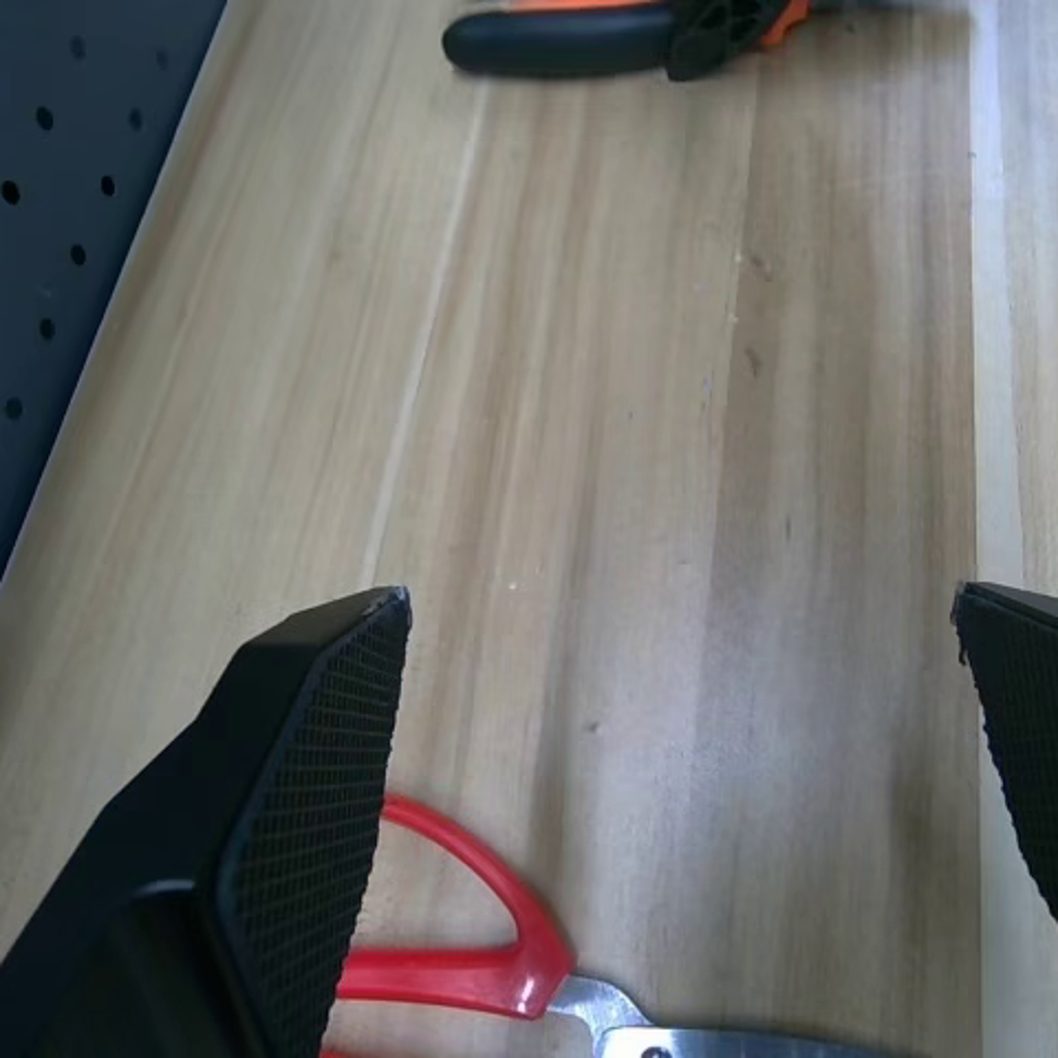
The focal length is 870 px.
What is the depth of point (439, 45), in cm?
28.5
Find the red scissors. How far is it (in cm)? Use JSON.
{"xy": [523, 979], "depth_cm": 18.1}
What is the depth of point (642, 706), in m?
0.20
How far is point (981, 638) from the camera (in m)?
0.10
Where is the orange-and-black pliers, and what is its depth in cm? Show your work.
Pixel: (530, 38)
Edges: (444, 40), (779, 40)
Span in the image = 779 - 444 = 335 px
True span ≈ 10.4 cm
Distance = focal length × true span / span in the image = 870 × 10.4 / 335 = 27.0 cm
